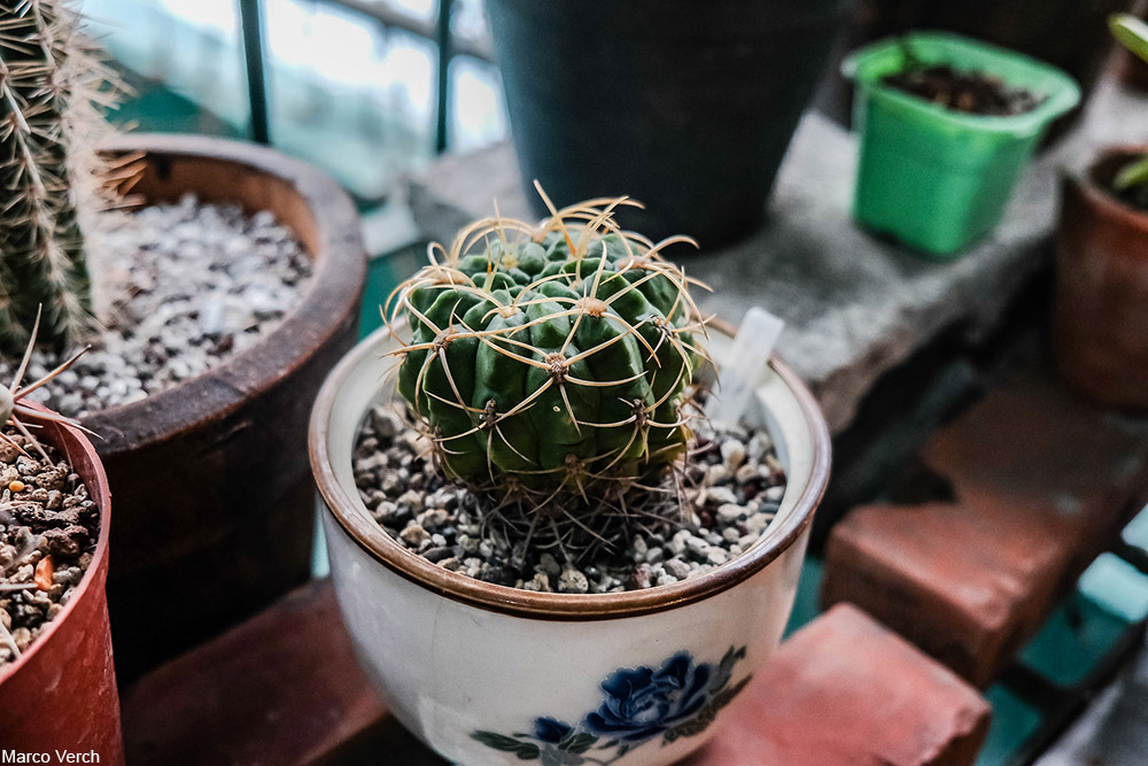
What depth would a depth sensor at the camera report for the green plastic pot at (943, 145)?
A: 11.6 centimeters B: 95.5 centimeters C: 23.4 centimeters D: 47.2 centimeters
-> D: 47.2 centimeters
Find the depth of the spot at (971, 642).
A: 91.3 centimeters B: 8.8 centimeters C: 41.9 centimeters D: 19.2 centimeters
-> C: 41.9 centimeters
I need to know which of the spot at (778, 238) and the spot at (535, 310) is farther from the camera.
A: the spot at (778, 238) B: the spot at (535, 310)
-> A: the spot at (778, 238)
Calculate the distance from the green plastic pot at (943, 145) to the spot at (971, 642).
A: 15.8 centimeters B: 31.5 centimeters
-> A: 15.8 centimeters
